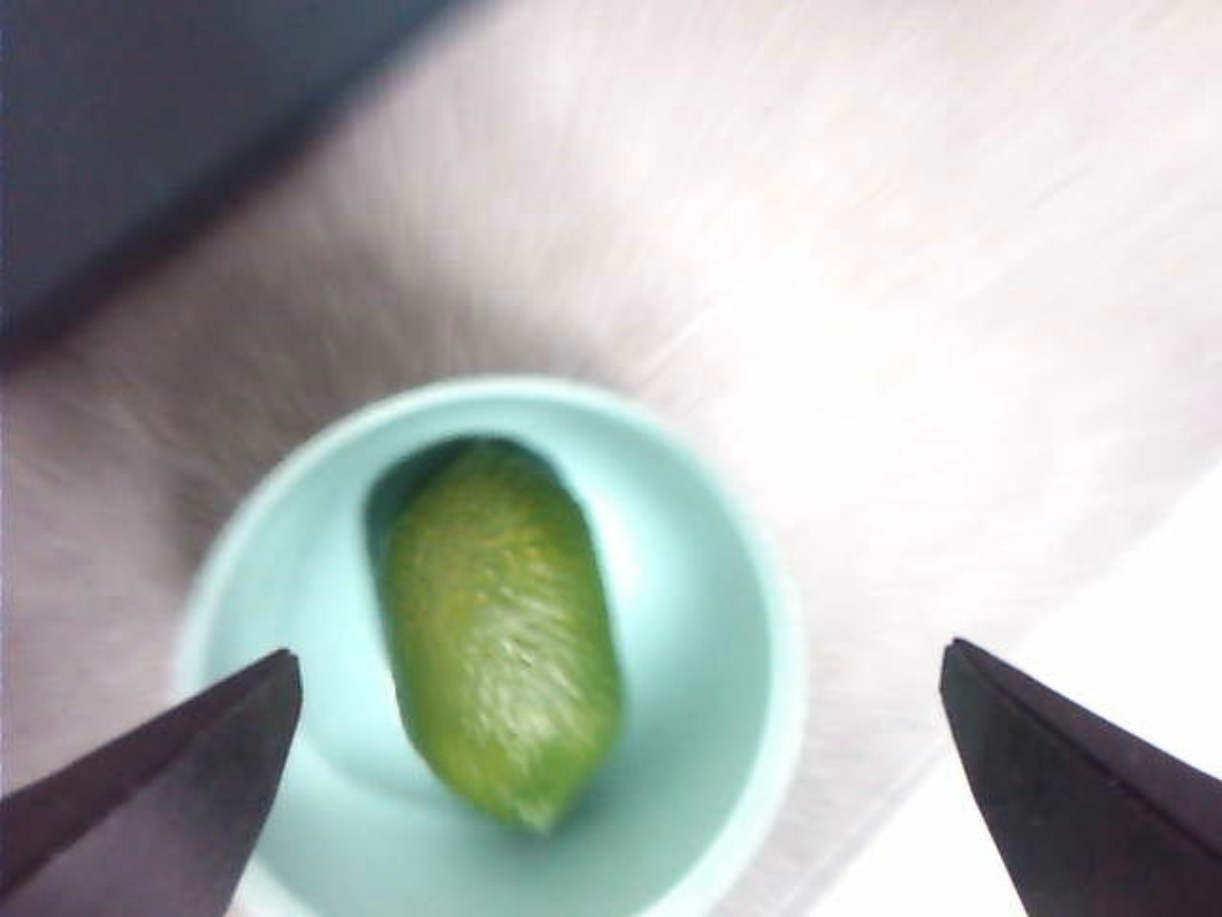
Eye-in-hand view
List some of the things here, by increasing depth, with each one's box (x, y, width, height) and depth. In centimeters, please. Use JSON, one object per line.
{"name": "green avocado", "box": [382, 439, 240, 394], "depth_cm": 18.0}
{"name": "light teal bowl", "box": [178, 376, 626, 541], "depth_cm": 20.3}
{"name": "dark black object", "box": [2, 0, 443, 350], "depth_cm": 20.8}

